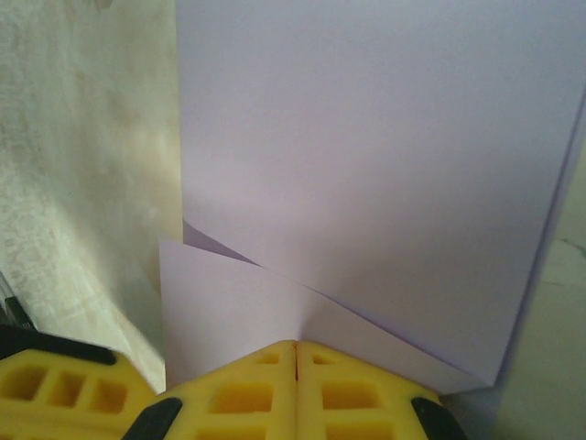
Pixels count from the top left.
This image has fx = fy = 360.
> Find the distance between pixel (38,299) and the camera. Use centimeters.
~33.2 cm.
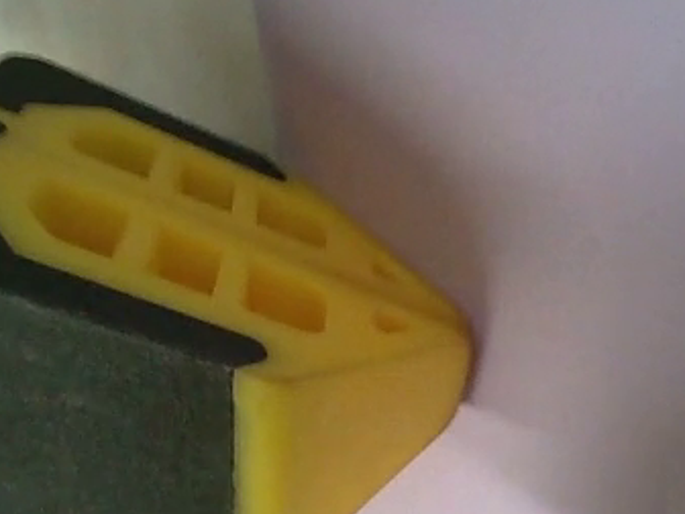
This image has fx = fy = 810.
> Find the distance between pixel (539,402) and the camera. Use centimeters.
~10.3 cm.
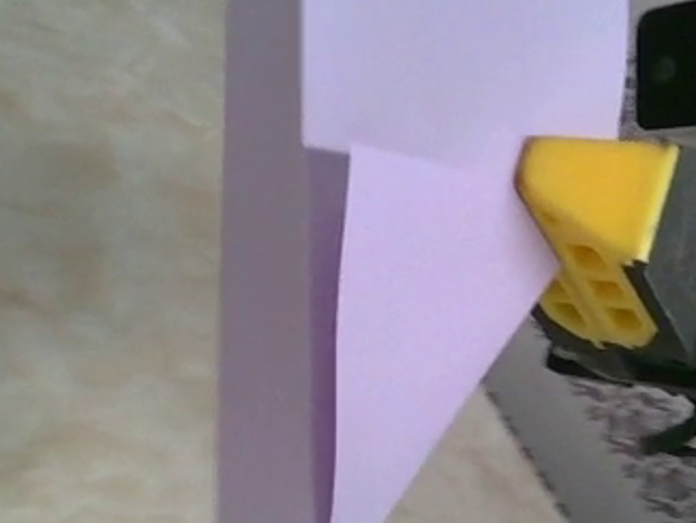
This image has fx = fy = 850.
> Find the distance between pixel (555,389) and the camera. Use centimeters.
~73.9 cm.
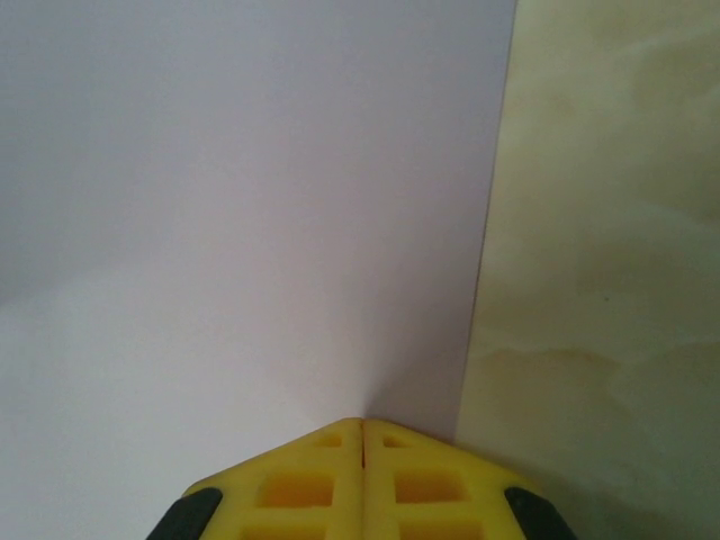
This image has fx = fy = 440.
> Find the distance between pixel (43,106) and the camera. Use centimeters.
~15.3 cm.
